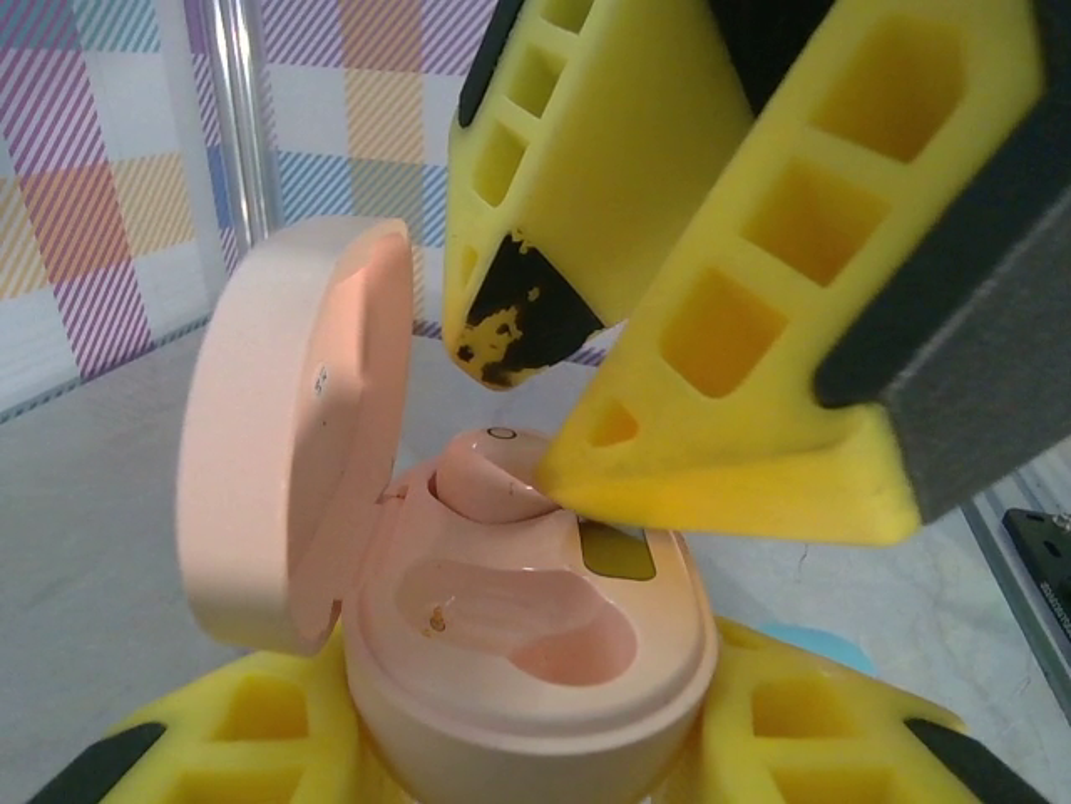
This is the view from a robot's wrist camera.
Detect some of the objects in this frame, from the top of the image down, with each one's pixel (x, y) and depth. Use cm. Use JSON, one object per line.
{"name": "pink wireless earbud", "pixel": [482, 476], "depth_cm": 8.2}
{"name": "light blue object", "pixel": [835, 647], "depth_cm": 31.8}

